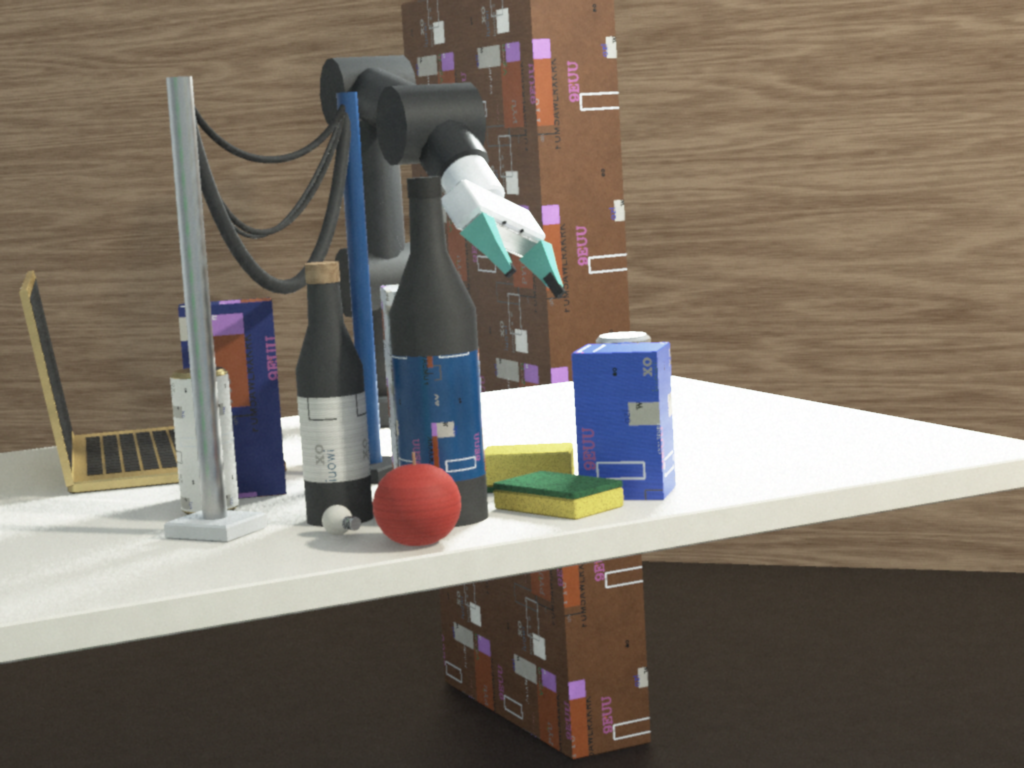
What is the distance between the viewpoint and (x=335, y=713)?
405.7cm

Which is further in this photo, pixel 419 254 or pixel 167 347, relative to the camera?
pixel 167 347

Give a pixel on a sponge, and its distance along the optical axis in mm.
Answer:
(527, 460), 1725 mm

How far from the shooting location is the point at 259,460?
1.778 m

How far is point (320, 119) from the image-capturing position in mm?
5457

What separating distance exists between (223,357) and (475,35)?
81.16 inches

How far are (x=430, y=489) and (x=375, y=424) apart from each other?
0.350m

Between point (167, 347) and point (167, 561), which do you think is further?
point (167, 347)

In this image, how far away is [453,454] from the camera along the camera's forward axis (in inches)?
62.41

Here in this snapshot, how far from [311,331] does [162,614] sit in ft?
1.054

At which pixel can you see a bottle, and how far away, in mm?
(437, 358), 1572 mm

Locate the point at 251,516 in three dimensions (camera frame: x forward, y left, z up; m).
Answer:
(1.616, 0.229, -0.116)

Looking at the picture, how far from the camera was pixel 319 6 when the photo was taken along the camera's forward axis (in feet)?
17.732

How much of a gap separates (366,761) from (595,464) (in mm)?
2211

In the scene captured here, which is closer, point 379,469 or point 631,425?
point 631,425

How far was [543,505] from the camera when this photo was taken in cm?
161.5

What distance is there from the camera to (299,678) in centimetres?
433.9

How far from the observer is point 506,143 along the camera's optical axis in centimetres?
362.4

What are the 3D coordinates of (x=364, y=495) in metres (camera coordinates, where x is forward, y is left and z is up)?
(1.634, 0.131, -0.099)
